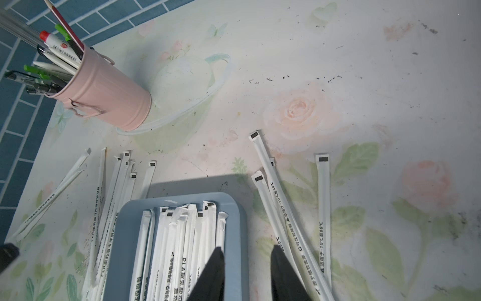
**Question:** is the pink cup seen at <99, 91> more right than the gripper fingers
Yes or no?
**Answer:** no

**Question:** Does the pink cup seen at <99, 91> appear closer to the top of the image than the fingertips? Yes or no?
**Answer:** yes

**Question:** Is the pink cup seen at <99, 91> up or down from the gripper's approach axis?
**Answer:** up

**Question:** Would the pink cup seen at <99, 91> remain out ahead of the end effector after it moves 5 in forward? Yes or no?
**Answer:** yes

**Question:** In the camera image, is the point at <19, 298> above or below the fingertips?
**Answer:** below

